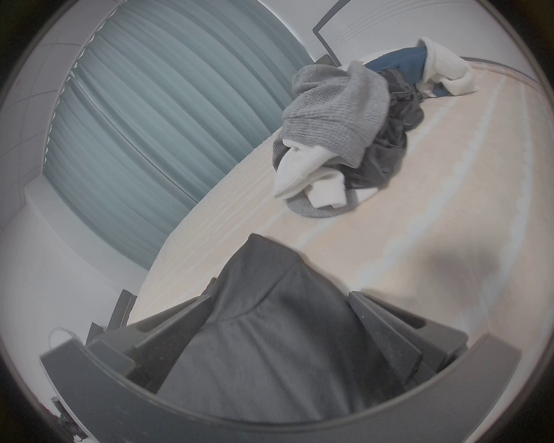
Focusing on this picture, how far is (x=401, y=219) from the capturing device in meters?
0.11

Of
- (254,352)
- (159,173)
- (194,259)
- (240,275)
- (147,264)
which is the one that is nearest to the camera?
(254,352)

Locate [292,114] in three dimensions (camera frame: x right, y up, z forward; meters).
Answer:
(0.015, 0.102, 0.124)

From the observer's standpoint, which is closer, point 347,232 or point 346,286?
point 346,286

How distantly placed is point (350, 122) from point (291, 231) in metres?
0.14

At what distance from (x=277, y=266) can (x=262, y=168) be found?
408mm

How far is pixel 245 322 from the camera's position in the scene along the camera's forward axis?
0.13 metres

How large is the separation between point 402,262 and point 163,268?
84.3cm

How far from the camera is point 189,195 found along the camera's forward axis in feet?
4.62

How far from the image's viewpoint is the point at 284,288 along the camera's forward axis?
127 mm

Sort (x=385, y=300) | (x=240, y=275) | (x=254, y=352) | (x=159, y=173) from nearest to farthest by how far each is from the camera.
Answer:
(x=385, y=300) < (x=254, y=352) < (x=240, y=275) < (x=159, y=173)

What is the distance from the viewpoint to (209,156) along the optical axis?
1.24 m

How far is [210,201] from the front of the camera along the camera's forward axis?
76.4 cm

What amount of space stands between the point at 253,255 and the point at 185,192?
5.094 ft

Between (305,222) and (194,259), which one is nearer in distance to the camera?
(305,222)

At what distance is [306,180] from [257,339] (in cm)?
15.7

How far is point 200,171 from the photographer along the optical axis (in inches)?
50.99

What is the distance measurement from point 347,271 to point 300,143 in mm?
121

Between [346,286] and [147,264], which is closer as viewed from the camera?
[346,286]

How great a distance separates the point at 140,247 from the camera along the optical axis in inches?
65.48

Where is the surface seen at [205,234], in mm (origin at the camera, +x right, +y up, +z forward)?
(-221, -41, 436)

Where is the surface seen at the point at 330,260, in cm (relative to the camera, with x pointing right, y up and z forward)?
(5.0, -3.6, 13.2)

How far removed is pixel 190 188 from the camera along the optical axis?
1367mm
